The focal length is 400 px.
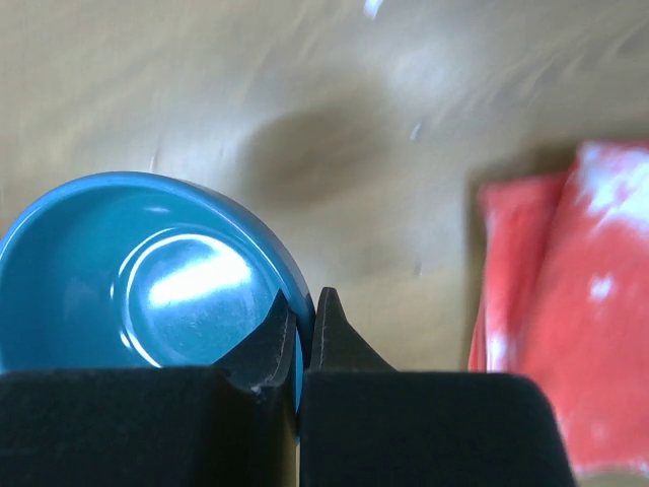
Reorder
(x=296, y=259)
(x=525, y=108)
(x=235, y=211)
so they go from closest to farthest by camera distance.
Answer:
(x=235, y=211), (x=525, y=108), (x=296, y=259)

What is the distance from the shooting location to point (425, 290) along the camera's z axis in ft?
0.895

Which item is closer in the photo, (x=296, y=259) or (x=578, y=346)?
(x=578, y=346)

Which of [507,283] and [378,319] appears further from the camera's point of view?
[378,319]

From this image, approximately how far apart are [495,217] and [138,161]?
22.4 centimetres

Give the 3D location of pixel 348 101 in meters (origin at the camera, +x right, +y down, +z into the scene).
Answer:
(0.013, -0.085, 0.236)

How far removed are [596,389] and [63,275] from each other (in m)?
0.269

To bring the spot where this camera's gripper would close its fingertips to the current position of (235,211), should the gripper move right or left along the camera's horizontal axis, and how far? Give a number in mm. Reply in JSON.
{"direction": "left", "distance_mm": 21}

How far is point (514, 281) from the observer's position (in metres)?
0.235

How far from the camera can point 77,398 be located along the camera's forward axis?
0.033 m

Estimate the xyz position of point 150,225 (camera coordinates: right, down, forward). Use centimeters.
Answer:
(-6.8, -0.8, 15.2)

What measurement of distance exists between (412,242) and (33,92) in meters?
0.259

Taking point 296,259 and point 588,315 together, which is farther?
point 296,259

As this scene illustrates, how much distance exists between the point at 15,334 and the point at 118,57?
175mm

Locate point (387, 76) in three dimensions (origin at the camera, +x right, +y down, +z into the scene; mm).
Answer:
(35, -98, 230)

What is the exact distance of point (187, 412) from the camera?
0.035 m

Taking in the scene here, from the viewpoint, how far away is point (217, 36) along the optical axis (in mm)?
230

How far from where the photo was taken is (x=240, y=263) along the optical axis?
0.151 meters

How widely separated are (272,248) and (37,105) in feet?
0.761

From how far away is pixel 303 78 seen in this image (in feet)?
0.768

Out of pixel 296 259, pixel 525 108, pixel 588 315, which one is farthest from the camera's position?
pixel 296 259

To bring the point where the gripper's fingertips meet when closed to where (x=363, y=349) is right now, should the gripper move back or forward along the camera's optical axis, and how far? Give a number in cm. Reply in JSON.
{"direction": "back", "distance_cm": 6.1}

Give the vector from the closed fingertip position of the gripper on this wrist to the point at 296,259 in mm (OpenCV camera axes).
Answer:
(-15, -10, 123)

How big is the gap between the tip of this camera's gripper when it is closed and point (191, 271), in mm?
49

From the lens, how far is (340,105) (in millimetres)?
237

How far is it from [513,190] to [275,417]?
203mm

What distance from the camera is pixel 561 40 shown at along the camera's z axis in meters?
0.217
